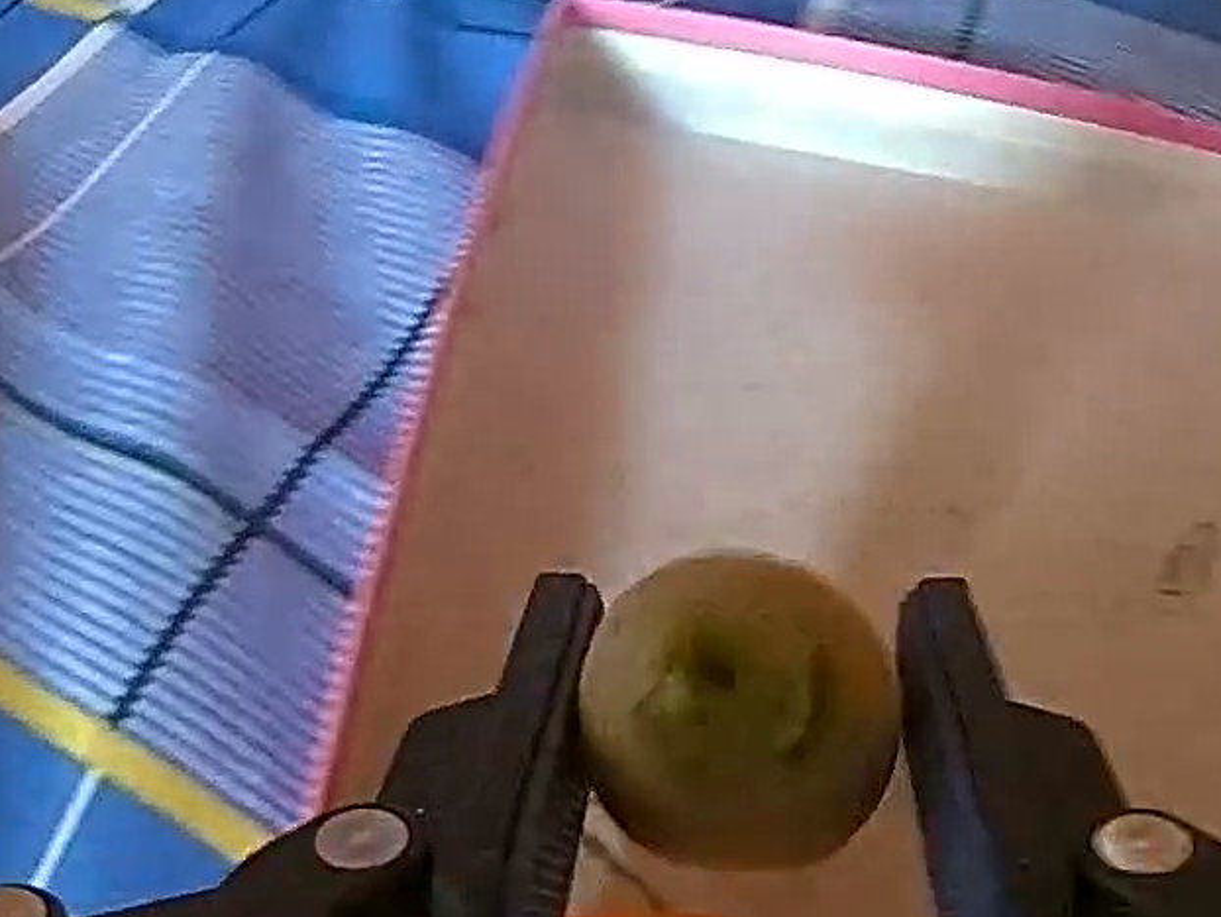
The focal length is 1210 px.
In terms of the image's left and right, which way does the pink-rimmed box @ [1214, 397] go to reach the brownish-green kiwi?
left
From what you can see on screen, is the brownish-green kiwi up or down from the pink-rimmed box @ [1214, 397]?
down
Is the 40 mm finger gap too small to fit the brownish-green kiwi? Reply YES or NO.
NO
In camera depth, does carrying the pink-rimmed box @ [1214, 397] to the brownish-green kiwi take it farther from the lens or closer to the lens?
closer
